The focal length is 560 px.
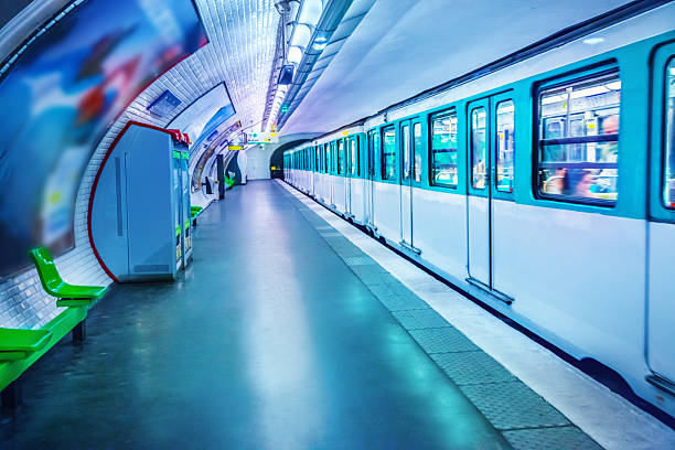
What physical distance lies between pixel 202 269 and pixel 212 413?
4.69 metres

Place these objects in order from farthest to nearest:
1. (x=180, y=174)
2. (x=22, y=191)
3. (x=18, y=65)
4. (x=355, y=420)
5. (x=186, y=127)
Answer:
1. (x=186, y=127)
2. (x=180, y=174)
3. (x=22, y=191)
4. (x=18, y=65)
5. (x=355, y=420)

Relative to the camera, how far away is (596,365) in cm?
399

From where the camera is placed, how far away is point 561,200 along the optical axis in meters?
4.21

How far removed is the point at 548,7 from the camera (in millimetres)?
4238

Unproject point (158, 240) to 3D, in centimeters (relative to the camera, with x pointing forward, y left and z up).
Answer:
(696, 221, -20)

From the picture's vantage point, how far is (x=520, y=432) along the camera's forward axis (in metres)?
2.86

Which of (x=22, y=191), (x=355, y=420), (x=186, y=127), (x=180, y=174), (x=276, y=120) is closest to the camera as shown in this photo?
(x=355, y=420)

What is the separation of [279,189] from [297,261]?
24762mm

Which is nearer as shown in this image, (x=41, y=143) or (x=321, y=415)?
(x=321, y=415)

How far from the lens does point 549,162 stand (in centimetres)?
439

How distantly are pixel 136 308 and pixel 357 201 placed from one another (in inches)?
301

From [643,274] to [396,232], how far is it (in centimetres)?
601

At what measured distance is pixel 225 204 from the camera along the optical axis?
20.7 meters

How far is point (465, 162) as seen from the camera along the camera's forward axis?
5988 mm

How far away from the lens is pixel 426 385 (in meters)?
3.50

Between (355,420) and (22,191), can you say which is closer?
(355,420)

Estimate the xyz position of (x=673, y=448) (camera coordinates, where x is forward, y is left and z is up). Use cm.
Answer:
(266, -158, -105)

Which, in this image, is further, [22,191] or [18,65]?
[22,191]

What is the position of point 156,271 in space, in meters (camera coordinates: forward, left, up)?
(6.96, 2.24, -0.58)

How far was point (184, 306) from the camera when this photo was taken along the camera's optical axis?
5.72m

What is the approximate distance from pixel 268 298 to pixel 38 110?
2820 mm

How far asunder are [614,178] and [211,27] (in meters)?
4.33
